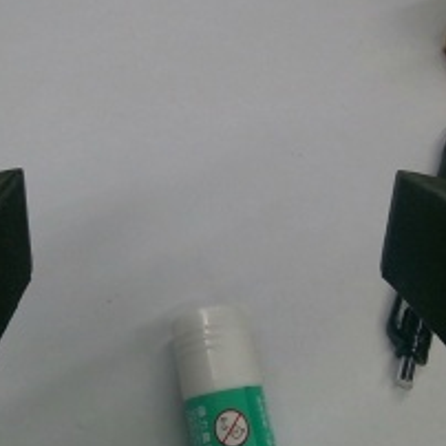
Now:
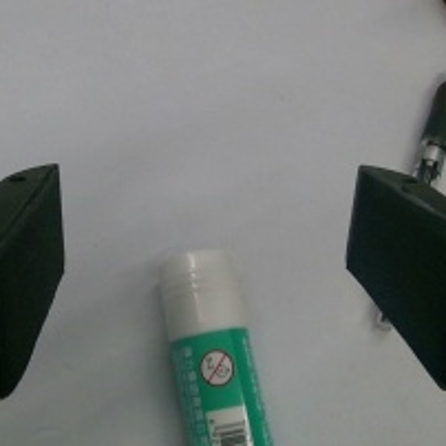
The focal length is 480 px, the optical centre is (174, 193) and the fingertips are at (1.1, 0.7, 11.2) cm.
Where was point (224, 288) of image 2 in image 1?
[237, 344]
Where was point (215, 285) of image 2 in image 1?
[228, 342]
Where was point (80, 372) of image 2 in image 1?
[92, 432]
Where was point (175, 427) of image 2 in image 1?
out of view
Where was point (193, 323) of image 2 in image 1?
[207, 381]
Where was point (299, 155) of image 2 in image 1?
[311, 209]
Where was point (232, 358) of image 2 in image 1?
[247, 418]
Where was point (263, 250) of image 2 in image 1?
[277, 305]
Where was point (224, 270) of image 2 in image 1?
[236, 326]
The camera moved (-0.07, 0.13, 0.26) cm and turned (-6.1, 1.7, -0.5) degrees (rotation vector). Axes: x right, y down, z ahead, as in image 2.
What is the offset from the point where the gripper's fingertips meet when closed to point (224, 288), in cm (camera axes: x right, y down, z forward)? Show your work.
Match in image 1: (237, 344)
Lens distortion: small
With the camera's turn undone = (237, 344) rotated by (6.1, -1.7, 0.5) degrees = (220, 290)
Shift in x = 220 − 224 = -4 px, too small to triangulate
Depth by eye ≈ 15.0 cm
Right of the camera = (x − centre x) × depth ÷ focal length = (224 − 174) × 15.0 ÷ 480 = 1.6 cm
Down from the camera = (y − centre y) × depth ÷ focal length = (288 − 193) × 15.0 ÷ 480 = 3.0 cm
Offset = (right, down, depth) − fingertips = (1.6, 3.0, 15.0) − (1.1, 0.7, 11.2) = (0.5, 2.3, 3.8) cm
Between the fingers? no
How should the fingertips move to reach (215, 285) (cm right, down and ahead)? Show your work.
Match in image 1: (228, 342)
Lens distortion: small
With the camera's turn undone = (228, 342) rotated by (6.1, -1.7, 0.5) degrees = (211, 288)
Shift in x = 211 − 215 = -4 px, too small to triangulate
Depth by eye ≈ 15.0 cm
Right of the camera = (x − centre x) × depth ÷ focal length = (215 − 174) × 15.0 ÷ 480 = 1.3 cm
Down from the camera = (y − centre y) × depth ÷ focal length = (285 − 193) × 15.0 ÷ 480 = 2.9 cm
Offset = (right, down, depth) − fingertips = (1.3, 2.9, 15.0) − (1.1, 0.7, 11.2) = (0.2, 2.2, 3.8) cm
Between the fingers? no
